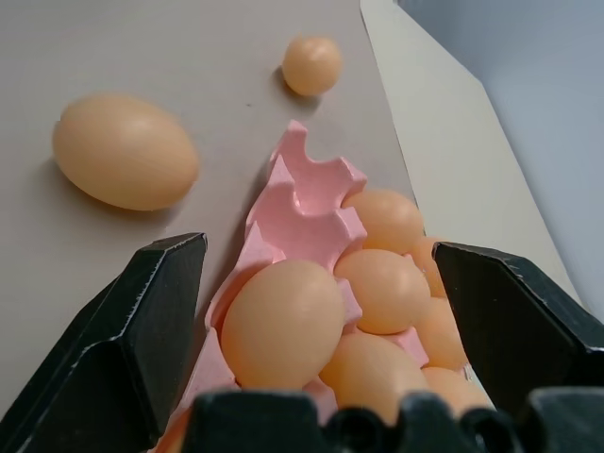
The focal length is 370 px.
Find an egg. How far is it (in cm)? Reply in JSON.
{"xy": [283, 322], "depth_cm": 11.9}
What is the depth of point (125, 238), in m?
0.141
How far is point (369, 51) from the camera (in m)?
0.418
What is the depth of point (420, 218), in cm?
20.3
